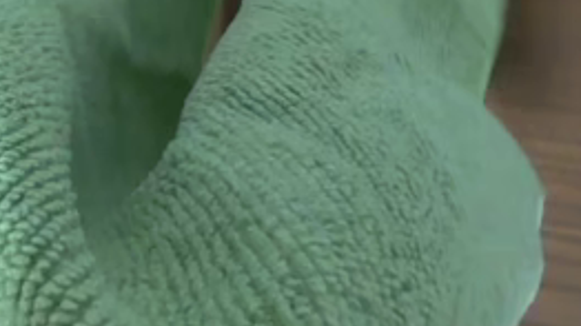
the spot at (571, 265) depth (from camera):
29.8 centimetres.
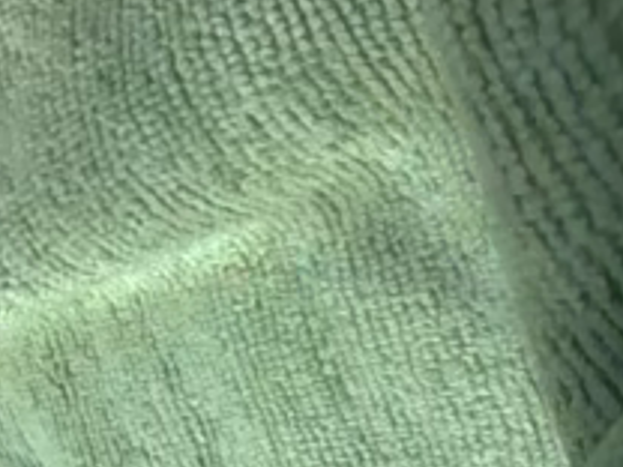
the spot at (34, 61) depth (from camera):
13.6 centimetres.
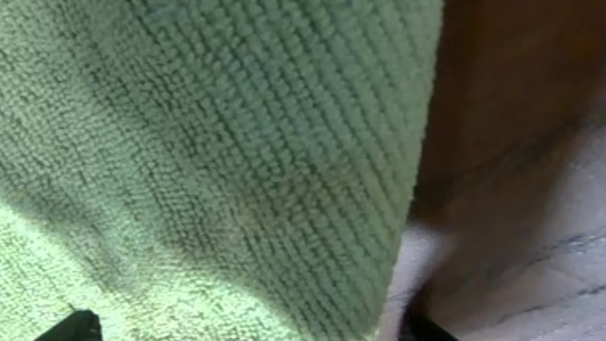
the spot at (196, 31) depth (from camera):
6.7 centimetres.
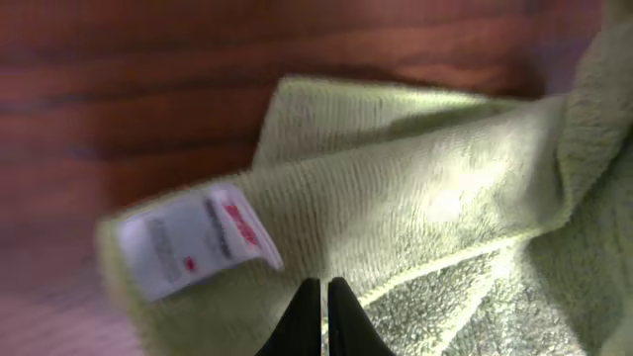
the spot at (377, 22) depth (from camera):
11.8 centimetres.
